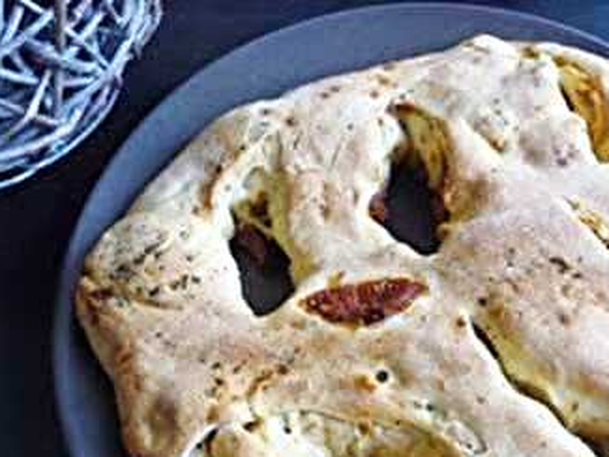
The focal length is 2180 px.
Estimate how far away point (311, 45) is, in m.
0.900
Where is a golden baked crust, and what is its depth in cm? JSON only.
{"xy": [443, 362], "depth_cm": 77.8}
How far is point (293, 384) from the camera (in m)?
0.775
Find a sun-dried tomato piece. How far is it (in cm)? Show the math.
Location: (364, 300)
Opposite edges: (304, 308), (424, 291)
Size in the image = √((424 − 304)² + (308 − 291)²) = 121 px
Real size ≈ 4.4 cm
Distance from the camera = focal length × real size / size in the image = 2180 × 4.4 / 121 = 79.3 cm
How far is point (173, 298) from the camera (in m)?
0.800
